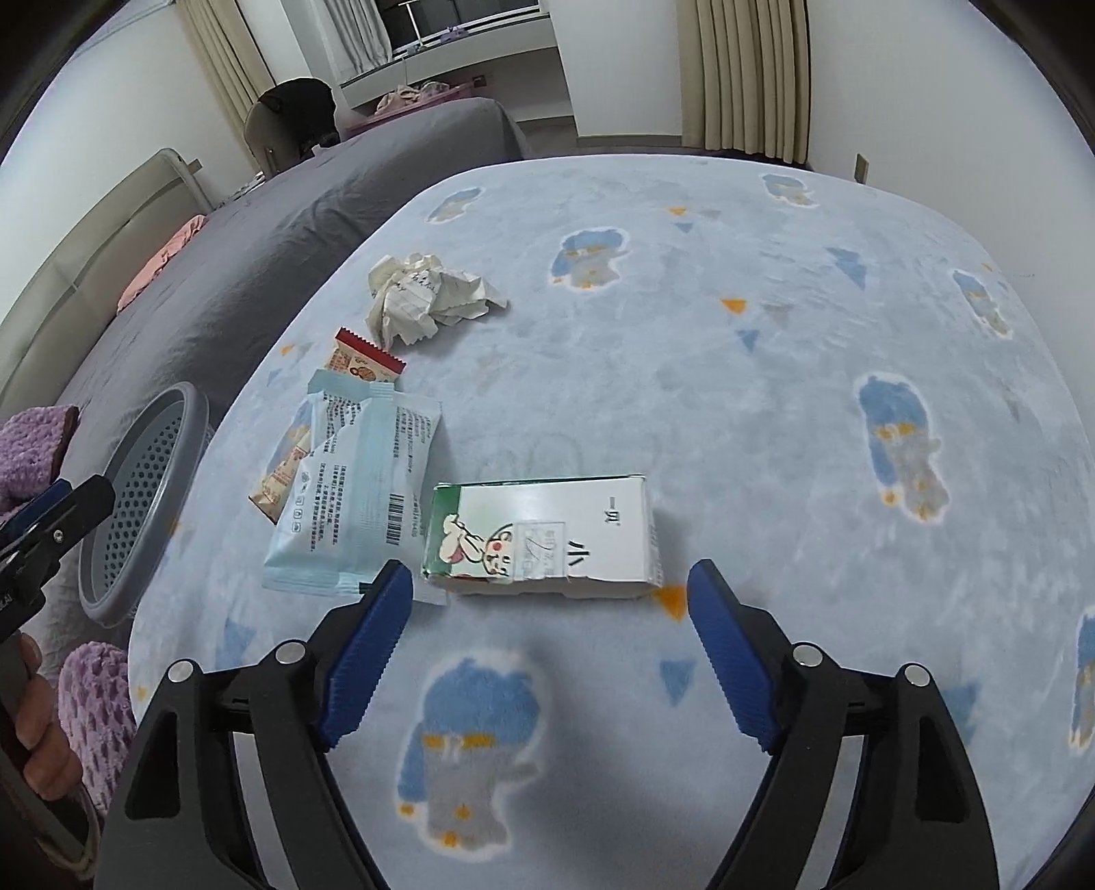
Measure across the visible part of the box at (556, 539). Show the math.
Actual size ≈ 8.0 cm
Endpoints: (426, 545), (655, 535)
Size in pixels = √((655 - 426)² + (545 - 535)²) = 229 px
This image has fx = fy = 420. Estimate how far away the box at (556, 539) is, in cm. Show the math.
Distance = focal length × actual size / size in pixels = 420 × 8.0 / 229 = 14.7 cm
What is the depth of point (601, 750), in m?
0.123
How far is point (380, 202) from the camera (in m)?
0.643
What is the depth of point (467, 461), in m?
0.199
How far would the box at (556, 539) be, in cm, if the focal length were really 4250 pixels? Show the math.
Distance = focal length × actual size / size in pixels = 4250 × 8.0 / 229 = 148.5 cm
